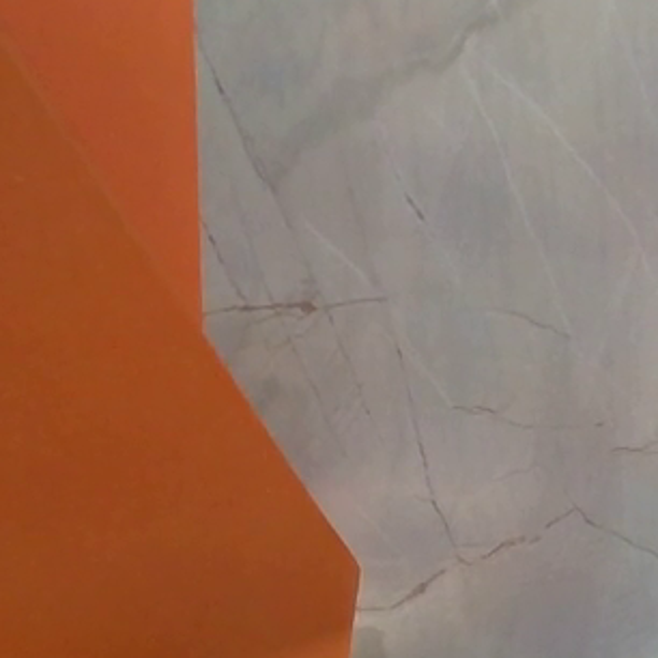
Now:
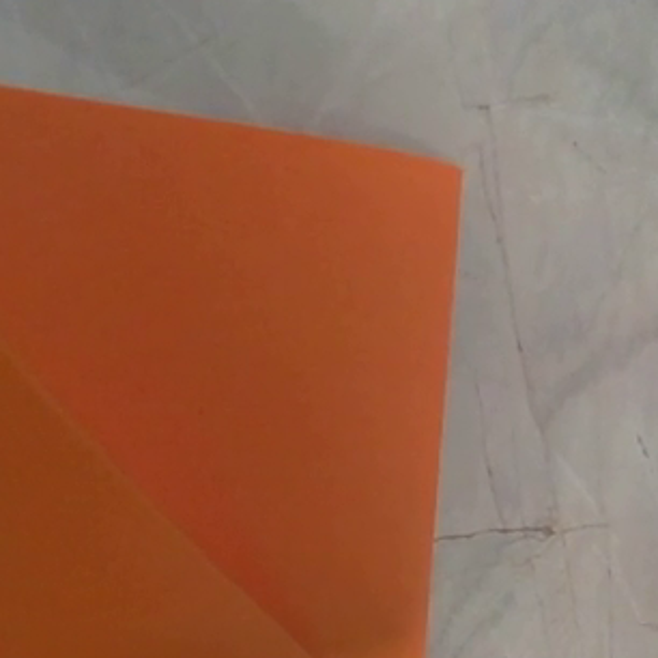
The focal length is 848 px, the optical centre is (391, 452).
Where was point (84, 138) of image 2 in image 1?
out of view
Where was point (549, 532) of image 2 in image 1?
[309, 308]
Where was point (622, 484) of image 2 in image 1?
[396, 252]
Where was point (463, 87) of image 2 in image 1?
out of view
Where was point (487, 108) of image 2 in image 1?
out of view
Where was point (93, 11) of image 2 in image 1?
out of view
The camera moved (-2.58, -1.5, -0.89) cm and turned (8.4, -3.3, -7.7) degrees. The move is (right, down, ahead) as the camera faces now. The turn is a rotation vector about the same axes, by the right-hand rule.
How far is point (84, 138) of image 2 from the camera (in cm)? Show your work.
Same point in image 1: out of view, so can't triangulate
Depth by eye ≈ 7.0 cm
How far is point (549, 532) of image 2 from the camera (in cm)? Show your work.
Same point in image 1: (309, 308)
Lens distortion: small
With the camera's turn undone = (309, 308) rotated by (-8.4, 3.3, 7.7) degrees = (370, 427)
Shift in x = 370 - 549 = -179 px
Pixels from centre = 370 - 391 = -21 px
Depth = (focal length × move right - pixels from centre × move ahead) / shift = (848 × (-2.58) - (-21) × (-0.89)) / (-179) = (-2187.84 - 18.69) / (-179) = -2206.53 / (-179) = 12.3 cm
